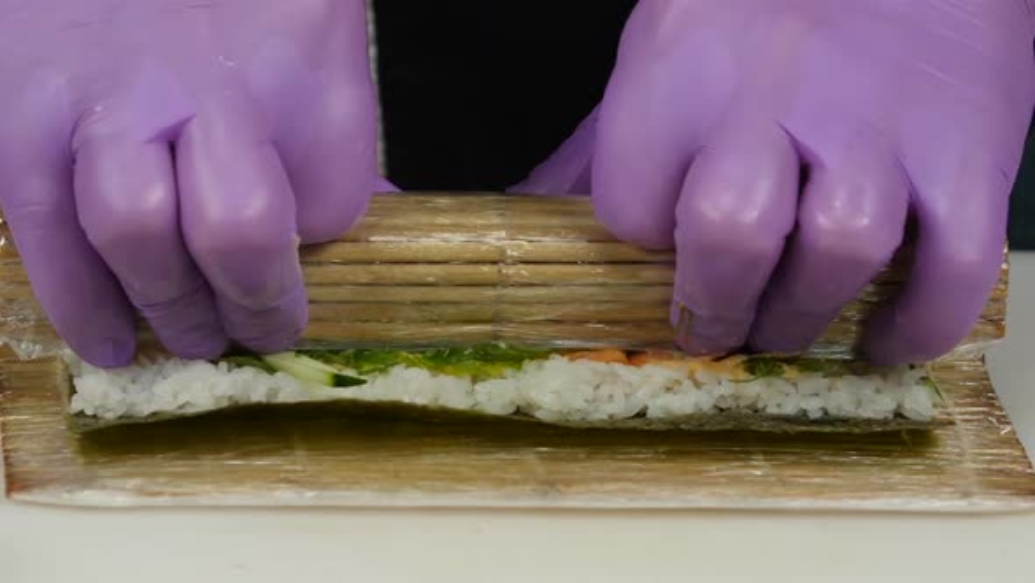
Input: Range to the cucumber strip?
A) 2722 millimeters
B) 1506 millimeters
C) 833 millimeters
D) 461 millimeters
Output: D
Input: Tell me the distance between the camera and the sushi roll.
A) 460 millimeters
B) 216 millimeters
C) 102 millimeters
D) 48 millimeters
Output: A
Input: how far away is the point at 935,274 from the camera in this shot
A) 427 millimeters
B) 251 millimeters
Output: A
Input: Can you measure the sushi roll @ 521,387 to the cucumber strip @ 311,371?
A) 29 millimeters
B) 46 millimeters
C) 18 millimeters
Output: B
